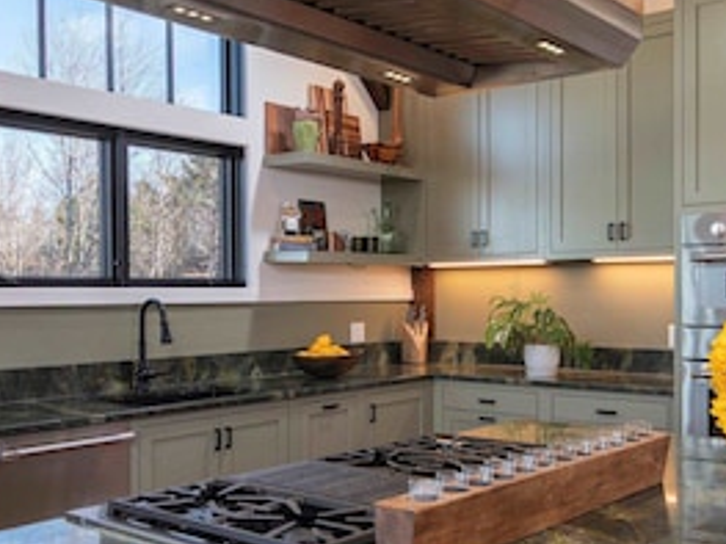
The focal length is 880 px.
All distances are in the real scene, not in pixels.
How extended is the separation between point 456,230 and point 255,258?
120 centimetres

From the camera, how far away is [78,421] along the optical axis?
2889 mm

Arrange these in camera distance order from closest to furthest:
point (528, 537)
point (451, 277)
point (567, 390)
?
point (528, 537)
point (567, 390)
point (451, 277)

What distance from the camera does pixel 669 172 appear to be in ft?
13.5

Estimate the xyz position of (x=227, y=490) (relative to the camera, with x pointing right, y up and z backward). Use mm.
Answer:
(-256, -410, -1648)

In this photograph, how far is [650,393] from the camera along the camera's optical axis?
12.7ft

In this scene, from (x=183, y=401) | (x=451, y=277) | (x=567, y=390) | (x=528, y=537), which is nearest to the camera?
(x=528, y=537)

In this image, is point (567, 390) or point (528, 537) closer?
point (528, 537)

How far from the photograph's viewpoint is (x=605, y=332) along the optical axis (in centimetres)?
460

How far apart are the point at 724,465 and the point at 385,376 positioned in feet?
7.87

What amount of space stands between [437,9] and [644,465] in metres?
0.97

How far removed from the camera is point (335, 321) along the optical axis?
15.5 ft

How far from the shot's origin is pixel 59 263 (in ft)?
11.6

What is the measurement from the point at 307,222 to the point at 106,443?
1.86m

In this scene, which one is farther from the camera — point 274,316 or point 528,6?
point 274,316

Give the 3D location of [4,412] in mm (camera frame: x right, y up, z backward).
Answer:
(-1255, -492, -3030)

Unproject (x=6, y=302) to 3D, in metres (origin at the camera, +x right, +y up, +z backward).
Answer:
(-1.33, -0.11, -3.25)

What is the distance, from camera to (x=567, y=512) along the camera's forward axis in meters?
1.54

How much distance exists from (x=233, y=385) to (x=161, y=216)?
0.83 meters

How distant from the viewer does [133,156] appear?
12.4ft

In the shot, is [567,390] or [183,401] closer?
[183,401]

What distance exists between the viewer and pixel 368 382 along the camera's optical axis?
13.6 ft

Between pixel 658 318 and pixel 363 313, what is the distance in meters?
1.53
